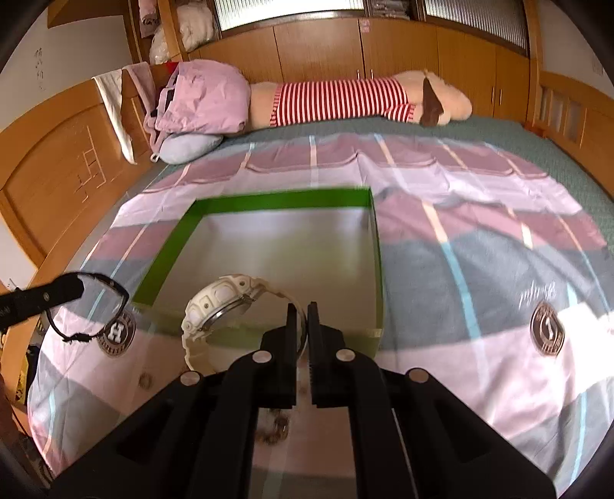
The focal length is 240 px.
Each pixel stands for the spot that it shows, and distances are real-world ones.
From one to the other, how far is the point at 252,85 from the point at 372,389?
1028 mm

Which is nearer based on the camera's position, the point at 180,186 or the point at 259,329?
the point at 259,329

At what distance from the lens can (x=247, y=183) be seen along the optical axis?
19.92 inches

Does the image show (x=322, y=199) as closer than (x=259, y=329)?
No

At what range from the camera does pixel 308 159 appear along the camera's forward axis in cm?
55.7

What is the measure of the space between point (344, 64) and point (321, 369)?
1166 mm

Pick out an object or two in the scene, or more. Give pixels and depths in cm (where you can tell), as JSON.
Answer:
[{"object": "pink bag", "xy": [200, 99], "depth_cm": 61.2}, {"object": "white watch", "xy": [218, 307], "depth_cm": 11.8}, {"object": "pillow", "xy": [188, 147], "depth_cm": 67.6}, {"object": "black watch", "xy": [92, 307]}, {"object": "red-striped shirt", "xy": [345, 96], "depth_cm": 74.0}]

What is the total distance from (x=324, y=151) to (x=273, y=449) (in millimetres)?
605

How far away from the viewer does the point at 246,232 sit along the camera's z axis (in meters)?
0.38

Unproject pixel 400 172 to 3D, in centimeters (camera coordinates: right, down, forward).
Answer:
(20.9, -16.8, 46.0)

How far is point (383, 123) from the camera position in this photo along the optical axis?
722mm

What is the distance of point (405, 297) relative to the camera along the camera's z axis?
0.26 meters

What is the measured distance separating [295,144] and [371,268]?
18.78 inches

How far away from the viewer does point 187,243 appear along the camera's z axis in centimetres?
33.5

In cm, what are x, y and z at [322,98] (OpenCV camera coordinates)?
(7.3, -56.9, 75.3)

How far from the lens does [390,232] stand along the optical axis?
1.082 ft

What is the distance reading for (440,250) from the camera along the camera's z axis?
29.3cm

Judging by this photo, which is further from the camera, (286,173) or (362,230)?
(286,173)
